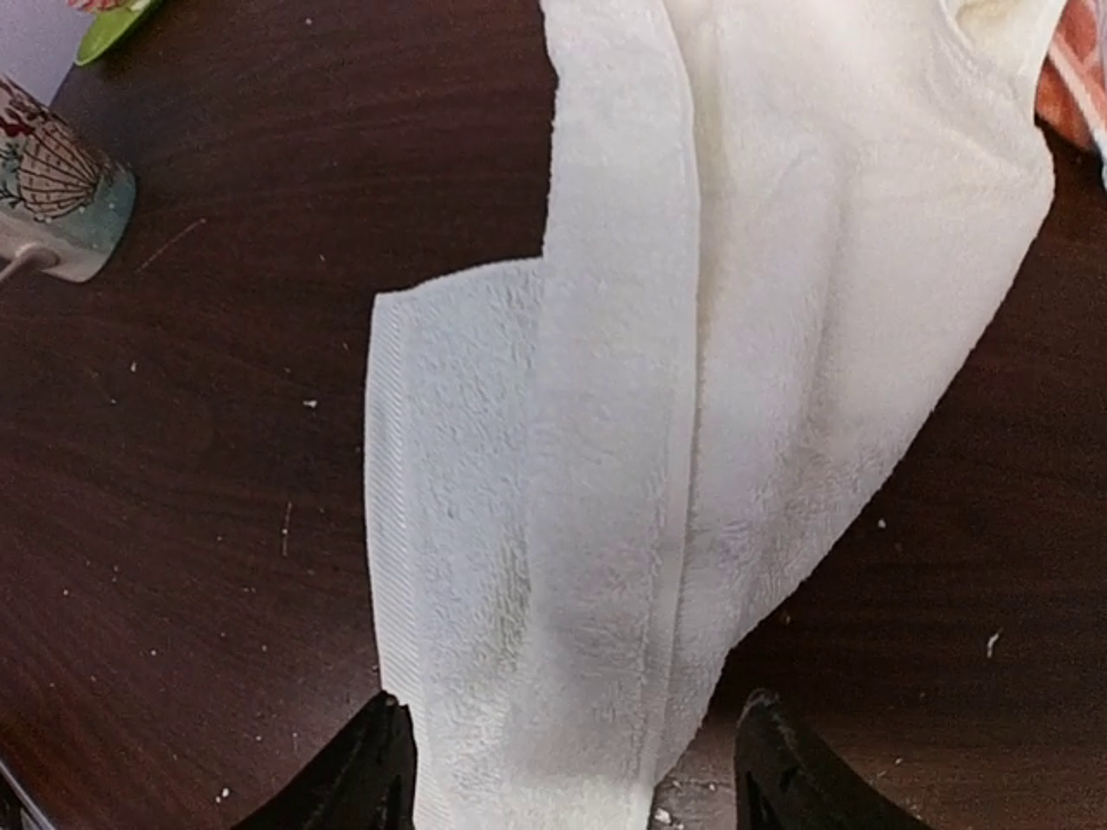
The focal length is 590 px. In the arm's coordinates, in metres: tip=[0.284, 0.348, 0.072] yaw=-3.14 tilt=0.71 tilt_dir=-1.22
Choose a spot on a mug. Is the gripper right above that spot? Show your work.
Mug: pixel (75, 223)
Going straight down, the gripper lands at: (624, 674)
Offset right in the picture: about -0.268 m
Offset up in the picture: about 0.183 m
Picture right, in the arm's axes = (cos(yaw), sin(yaw)) = (cos(-3.14), sin(-3.14)) = (-1.000, -0.002)
Picture up, in the arm's axes = (-sin(yaw), cos(yaw)) = (0.002, -1.000)
Move = offset right * picture right + offset up * picture up = -0.268 * (-1.000, -0.002) + 0.183 * (0.002, -1.000) = (0.268, -0.182) m
Target = tip + move = (0.284, 0.348) + (0.268, -0.182) = (0.552, 0.166) m
Length of the move = sqrt(0.268^2 + (-0.182)^2) = 0.324 m
Lined up (within 0.02 m)? 0.324 >= 0.02, so no
